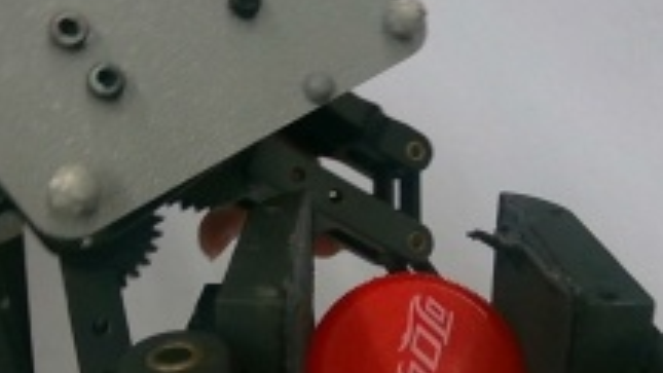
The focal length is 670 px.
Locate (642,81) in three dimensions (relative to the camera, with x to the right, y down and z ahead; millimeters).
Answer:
(169, -57, 361)

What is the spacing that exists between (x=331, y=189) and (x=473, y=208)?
0.590ft

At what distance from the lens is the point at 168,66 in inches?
3.95

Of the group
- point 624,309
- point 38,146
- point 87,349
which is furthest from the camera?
point 87,349

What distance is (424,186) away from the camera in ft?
1.09

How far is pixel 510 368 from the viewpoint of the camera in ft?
0.28

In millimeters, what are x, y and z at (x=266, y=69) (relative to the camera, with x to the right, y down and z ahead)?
(-10, -18, 104)

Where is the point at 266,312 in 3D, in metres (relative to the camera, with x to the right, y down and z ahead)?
(-0.007, 0.014, 0.074)

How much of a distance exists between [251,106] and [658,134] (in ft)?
0.98

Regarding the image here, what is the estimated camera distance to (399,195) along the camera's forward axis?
0.19m

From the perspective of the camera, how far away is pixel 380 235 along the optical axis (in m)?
0.16

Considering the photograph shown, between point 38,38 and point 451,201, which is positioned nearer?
point 38,38

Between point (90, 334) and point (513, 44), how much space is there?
301 millimetres

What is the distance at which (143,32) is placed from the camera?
99mm

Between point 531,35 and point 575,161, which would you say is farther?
point 531,35

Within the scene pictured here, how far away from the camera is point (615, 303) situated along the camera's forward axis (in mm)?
72

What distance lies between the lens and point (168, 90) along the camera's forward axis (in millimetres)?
100

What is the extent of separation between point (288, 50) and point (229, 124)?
0.01m

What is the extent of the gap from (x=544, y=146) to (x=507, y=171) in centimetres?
2.5

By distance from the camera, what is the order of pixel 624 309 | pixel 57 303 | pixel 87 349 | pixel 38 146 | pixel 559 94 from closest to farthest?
1. pixel 624 309
2. pixel 38 146
3. pixel 87 349
4. pixel 57 303
5. pixel 559 94

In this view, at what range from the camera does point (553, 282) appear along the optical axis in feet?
0.26

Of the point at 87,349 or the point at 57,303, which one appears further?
the point at 57,303
